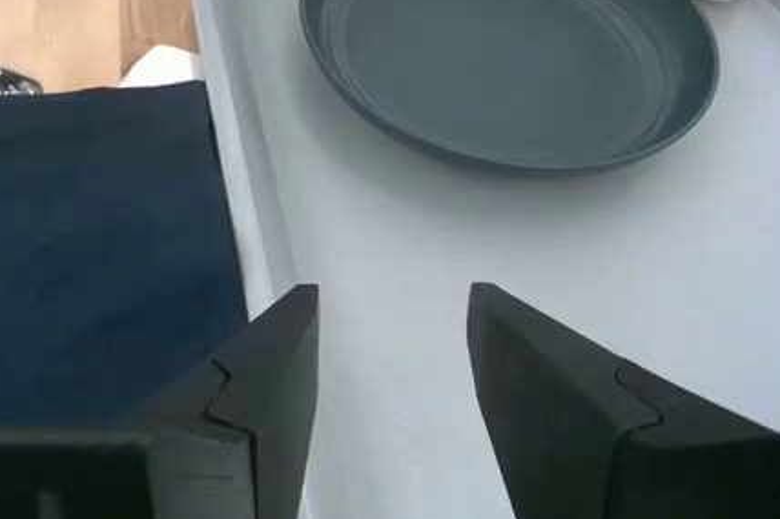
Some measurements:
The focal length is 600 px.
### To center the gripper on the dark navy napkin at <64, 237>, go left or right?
left

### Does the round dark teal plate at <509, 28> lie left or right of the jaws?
right

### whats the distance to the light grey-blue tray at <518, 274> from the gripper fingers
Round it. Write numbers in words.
fifteen centimetres

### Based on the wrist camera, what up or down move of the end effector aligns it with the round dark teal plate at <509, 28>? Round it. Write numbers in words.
up by three centimetres

